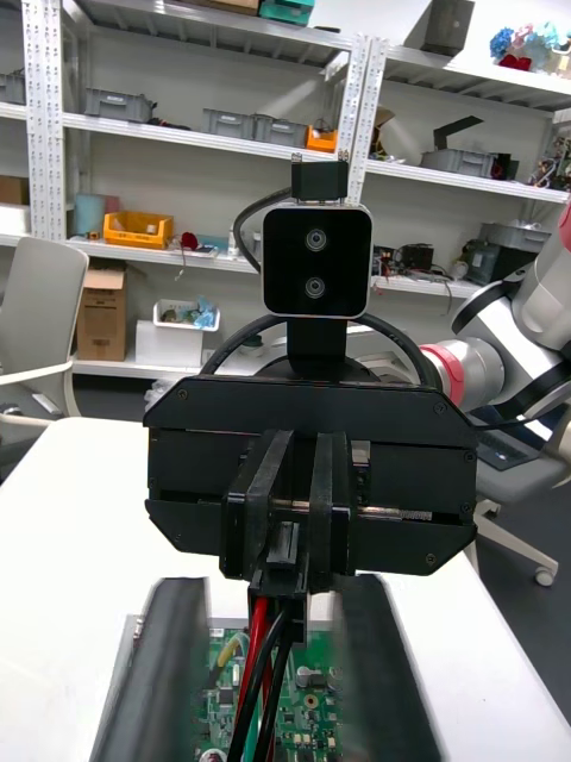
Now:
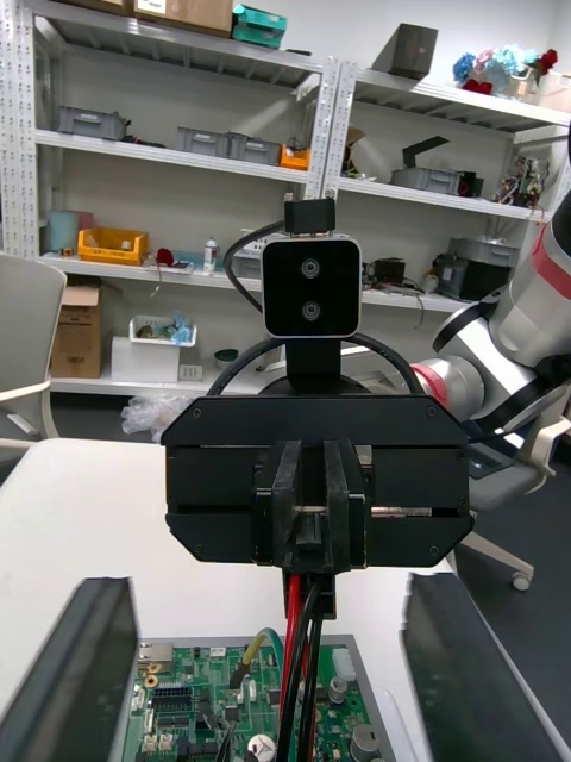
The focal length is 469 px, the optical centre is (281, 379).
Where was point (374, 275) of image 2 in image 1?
[401, 261]
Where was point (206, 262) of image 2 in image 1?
[230, 246]
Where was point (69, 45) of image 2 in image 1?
[97, 27]
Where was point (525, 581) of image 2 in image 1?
[549, 577]
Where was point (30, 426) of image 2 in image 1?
[53, 406]
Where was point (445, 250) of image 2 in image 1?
[476, 236]
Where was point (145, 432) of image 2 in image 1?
hidden
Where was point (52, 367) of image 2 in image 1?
[78, 349]
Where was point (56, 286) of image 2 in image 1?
[78, 267]
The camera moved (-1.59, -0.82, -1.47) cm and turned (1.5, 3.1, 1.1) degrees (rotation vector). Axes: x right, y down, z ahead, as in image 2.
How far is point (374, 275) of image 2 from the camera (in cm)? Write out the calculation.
In image 1: (401, 261)
Lens distortion: small
With the camera's turn undone = (401, 261) rotated by (-1.5, -3.1, -1.1) degrees = (372, 273)
Shift in x = 372 - 374 = -2 px, too small to triangulate
Estimated depth ≈ 289.1 cm
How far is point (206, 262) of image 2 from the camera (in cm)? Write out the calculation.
In image 1: (230, 246)
Lens distortion: small
With the camera's turn undone = (230, 246) rotated by (-1.5, -3.1, -1.1) degrees = (202, 259)
Shift in x = 202 - 206 = -4 px, too small to triangulate
Estimated depth ≈ 258.1 cm
